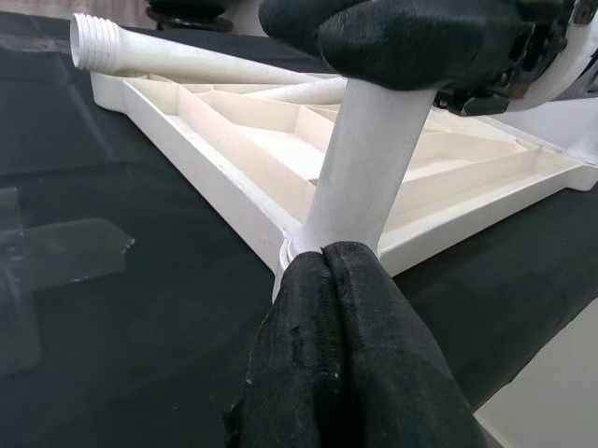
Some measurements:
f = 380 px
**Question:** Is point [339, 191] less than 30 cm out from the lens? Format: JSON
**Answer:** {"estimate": true}

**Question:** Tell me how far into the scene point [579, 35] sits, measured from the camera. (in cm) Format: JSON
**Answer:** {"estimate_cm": 13.5}

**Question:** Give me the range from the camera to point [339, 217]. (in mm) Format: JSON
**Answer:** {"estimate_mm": 163}

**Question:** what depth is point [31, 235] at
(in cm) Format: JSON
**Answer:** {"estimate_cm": 21.7}

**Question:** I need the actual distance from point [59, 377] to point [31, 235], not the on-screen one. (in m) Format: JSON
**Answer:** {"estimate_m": 0.101}

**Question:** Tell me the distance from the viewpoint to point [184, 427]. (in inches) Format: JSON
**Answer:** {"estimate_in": 5.8}

